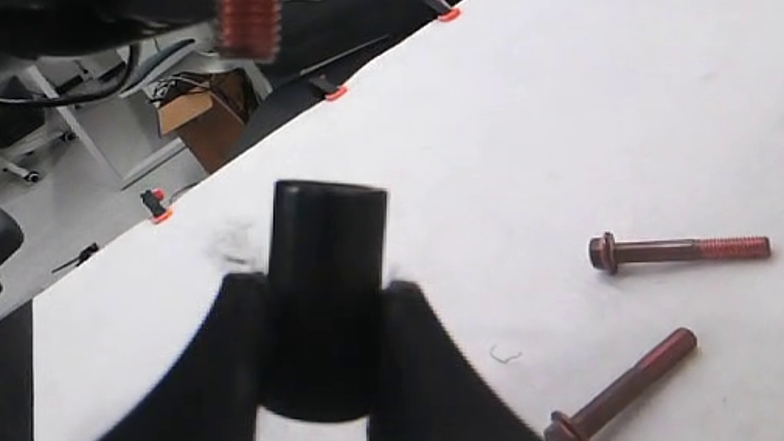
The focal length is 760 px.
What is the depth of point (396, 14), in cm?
161.4
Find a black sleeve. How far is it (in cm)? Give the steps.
Position in the image: (329, 294)
Endpoints: (316, 421), (331, 182)
Apparent span = sqrt((331 - 316)**2 + (421 - 182)**2) = 239 px
Physical span ~ 3.3 cm
Distance = focal length * physical span / apparent span = 760 * 3.3 / 239 = 10.5 cm
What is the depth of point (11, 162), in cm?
370.6
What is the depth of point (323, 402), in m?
0.106
